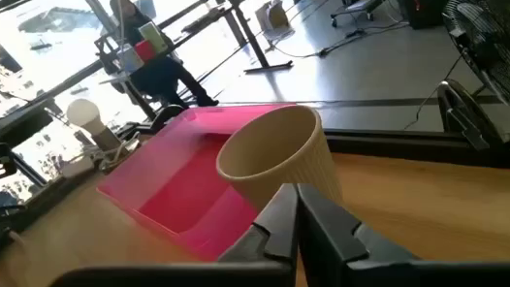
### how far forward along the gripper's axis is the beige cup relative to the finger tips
0.15 metres

